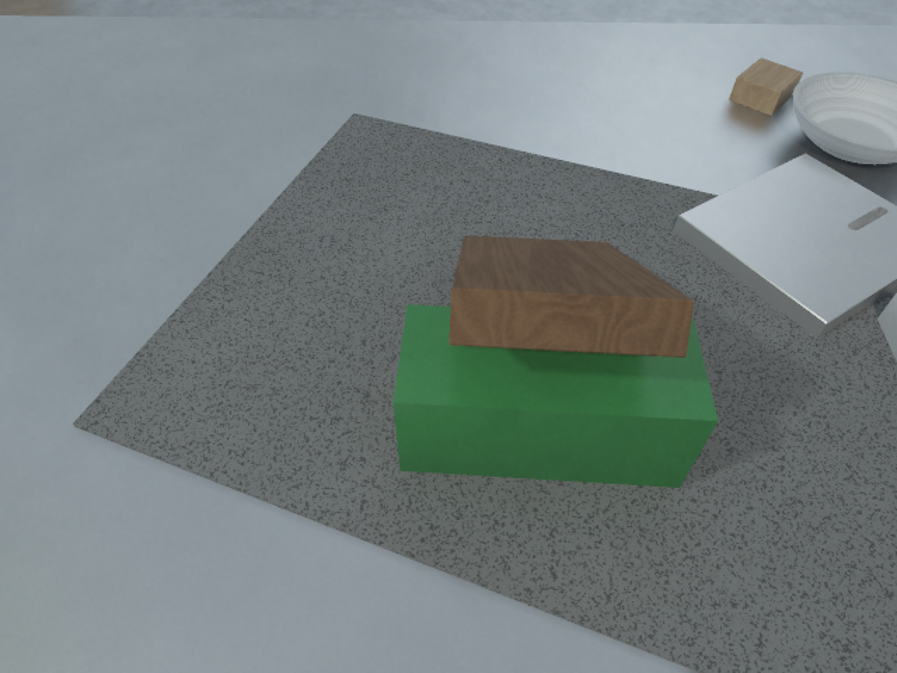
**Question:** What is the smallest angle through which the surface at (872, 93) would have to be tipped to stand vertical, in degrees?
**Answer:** 33°

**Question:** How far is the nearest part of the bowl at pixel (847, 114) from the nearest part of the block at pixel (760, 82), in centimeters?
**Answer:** 1 centimeter

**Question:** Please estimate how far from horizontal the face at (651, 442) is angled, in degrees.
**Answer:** 90°

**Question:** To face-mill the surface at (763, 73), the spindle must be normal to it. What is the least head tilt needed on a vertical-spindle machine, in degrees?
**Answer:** 0°

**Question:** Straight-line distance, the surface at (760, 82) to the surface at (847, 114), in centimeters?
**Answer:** 6 centimeters

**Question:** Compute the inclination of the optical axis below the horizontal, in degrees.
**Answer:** 50°

